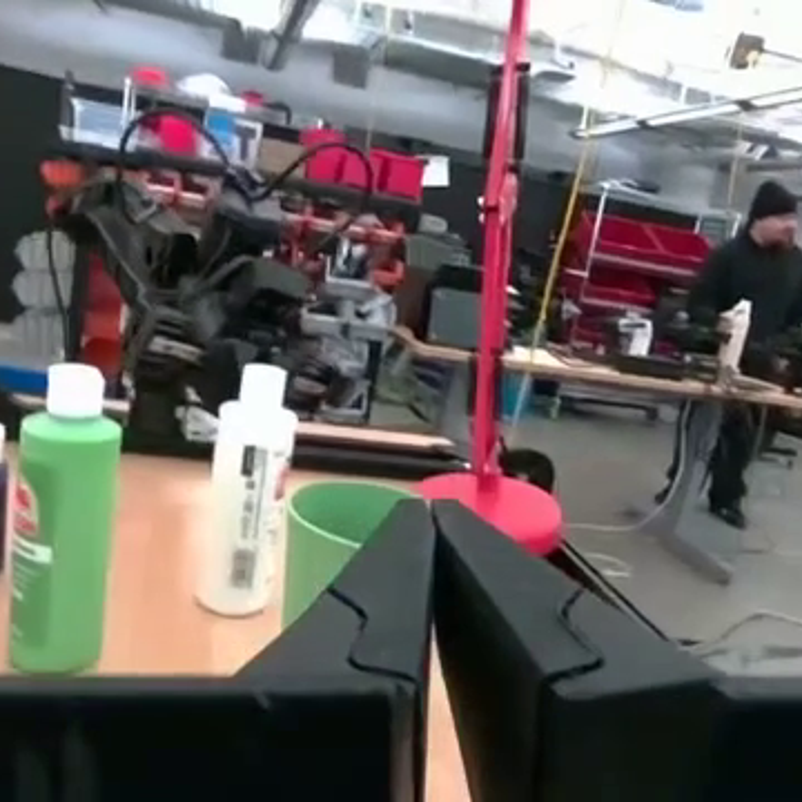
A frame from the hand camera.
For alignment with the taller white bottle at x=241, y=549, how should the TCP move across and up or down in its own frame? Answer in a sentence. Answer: In the wrist camera view, aligning the jaws with the taller white bottle at x=241, y=549 takes a move of 8.4 cm left and 19.2 cm down.
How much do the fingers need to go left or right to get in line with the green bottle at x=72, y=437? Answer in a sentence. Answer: The lateral offset of the green bottle at x=72, y=437 from the gripper fingertips is 15.2 cm left.
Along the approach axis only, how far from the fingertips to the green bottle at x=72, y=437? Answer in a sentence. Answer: Looking down the gripper's axis, the fingertips are behind the green bottle at x=72, y=437 by 23.3 cm.
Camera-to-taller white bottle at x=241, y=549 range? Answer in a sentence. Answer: The image puts the taller white bottle at x=241, y=549 at a depth of 45.8 cm.
